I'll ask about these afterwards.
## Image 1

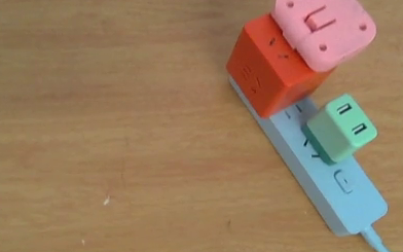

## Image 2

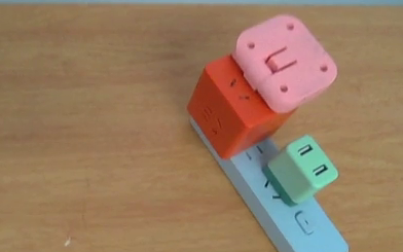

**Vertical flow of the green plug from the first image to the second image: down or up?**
down

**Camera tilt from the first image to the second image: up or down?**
up

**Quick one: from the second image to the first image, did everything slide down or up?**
up

